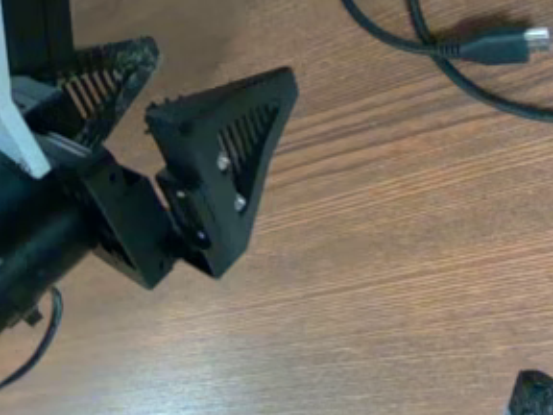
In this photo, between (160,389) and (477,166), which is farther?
(160,389)

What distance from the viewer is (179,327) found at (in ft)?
1.423

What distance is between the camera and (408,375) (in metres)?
0.362

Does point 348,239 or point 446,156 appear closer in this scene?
point 446,156

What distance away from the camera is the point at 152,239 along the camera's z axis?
232mm

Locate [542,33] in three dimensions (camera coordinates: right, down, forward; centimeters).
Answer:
(12.5, -8.2, 29.7)

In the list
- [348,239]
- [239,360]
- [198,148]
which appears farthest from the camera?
[239,360]

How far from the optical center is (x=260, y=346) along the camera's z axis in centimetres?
40.5

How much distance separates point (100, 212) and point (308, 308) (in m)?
0.198

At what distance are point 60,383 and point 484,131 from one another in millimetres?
372

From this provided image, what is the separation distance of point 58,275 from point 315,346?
0.641 ft

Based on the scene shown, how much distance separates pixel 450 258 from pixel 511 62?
0.106 m

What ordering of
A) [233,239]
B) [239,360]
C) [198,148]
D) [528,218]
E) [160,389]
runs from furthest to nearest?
[160,389] > [239,360] > [528,218] > [233,239] > [198,148]

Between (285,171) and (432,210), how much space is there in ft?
0.301

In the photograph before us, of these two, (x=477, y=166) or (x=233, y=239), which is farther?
(x=477, y=166)

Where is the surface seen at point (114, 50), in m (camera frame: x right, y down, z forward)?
(-0.082, -0.079, 0.307)

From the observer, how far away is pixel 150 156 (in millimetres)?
430

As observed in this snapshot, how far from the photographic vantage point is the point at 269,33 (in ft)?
1.244

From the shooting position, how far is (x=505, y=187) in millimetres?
327

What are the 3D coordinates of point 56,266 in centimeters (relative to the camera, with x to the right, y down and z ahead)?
(-8.2, 2.2, 23.0)

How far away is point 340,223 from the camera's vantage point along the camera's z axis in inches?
14.61

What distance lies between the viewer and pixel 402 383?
36.4 centimetres

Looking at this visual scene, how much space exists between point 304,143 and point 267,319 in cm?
11.5
